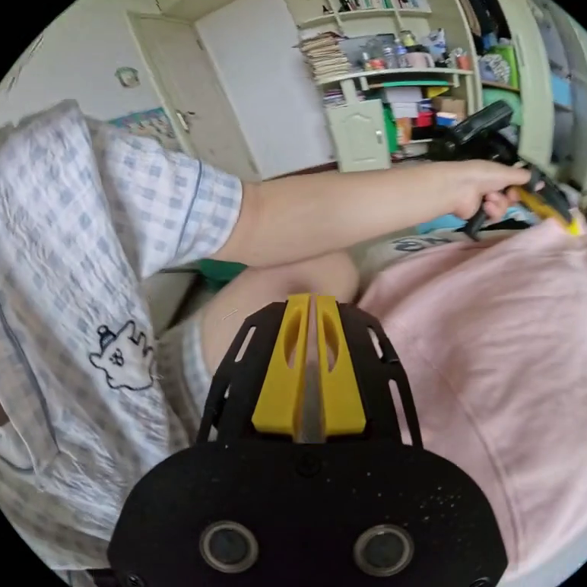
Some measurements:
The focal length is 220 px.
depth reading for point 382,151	141 cm
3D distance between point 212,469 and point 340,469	3 cm
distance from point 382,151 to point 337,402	191 cm
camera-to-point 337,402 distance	6 cm
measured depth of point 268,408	6 cm
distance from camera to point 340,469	4 cm
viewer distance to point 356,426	6 cm
